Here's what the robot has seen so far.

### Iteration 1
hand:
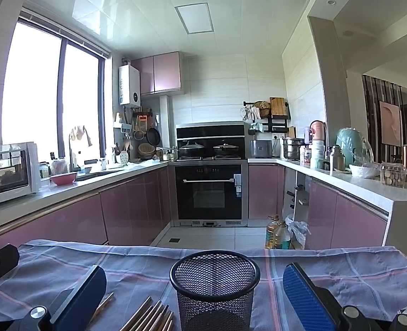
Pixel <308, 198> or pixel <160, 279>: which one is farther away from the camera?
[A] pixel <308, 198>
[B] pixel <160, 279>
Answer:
A
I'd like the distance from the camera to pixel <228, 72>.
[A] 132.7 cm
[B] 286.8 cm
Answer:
B
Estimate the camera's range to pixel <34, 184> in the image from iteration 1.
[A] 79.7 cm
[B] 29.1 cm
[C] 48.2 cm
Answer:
A
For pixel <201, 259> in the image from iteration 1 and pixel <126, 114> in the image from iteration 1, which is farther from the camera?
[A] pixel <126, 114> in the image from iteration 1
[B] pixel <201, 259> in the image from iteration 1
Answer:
A

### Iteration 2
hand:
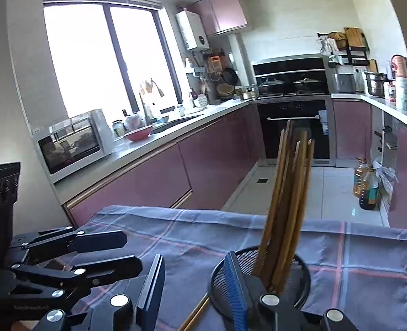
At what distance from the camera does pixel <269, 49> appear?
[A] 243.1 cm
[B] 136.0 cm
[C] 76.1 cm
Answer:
A
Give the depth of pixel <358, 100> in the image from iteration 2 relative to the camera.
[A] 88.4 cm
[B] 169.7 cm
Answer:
B

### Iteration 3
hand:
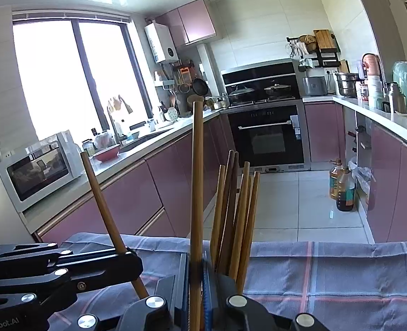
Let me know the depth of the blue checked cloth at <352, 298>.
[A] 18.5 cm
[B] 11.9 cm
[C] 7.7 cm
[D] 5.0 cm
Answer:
A
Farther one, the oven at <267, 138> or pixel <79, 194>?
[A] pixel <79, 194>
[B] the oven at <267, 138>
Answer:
B
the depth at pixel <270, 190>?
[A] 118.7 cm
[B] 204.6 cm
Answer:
B
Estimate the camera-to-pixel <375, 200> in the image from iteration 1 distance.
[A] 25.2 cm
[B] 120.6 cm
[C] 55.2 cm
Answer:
C
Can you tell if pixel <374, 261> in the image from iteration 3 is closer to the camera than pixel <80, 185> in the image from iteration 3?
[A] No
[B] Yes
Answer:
B

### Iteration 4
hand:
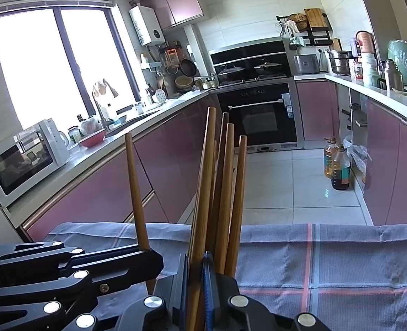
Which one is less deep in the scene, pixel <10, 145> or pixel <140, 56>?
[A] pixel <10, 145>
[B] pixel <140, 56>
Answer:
A
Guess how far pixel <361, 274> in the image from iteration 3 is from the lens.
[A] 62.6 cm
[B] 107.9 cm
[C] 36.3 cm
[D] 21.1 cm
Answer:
D
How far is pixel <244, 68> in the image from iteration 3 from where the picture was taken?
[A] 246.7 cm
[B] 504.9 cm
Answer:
A
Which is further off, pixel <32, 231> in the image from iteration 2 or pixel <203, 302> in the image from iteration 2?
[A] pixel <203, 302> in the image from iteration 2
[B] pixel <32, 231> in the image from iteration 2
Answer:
B
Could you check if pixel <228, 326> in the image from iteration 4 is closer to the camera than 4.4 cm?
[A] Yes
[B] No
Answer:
B
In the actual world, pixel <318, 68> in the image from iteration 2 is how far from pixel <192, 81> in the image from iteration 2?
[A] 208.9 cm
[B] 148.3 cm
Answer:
B
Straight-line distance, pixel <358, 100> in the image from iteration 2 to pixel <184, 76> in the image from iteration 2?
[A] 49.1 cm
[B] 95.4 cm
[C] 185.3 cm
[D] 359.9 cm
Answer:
C
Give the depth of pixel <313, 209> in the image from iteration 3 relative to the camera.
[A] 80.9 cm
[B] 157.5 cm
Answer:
B
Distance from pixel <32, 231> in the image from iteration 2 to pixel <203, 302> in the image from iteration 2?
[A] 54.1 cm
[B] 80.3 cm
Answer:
A
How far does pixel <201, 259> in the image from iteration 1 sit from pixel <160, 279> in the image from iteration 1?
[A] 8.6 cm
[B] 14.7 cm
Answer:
B
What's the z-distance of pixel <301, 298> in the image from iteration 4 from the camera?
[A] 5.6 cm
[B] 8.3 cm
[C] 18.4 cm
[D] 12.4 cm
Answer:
C
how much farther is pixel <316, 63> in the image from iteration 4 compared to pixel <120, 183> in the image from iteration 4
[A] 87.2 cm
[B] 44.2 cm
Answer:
A
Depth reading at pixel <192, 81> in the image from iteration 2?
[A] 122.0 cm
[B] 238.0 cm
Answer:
B
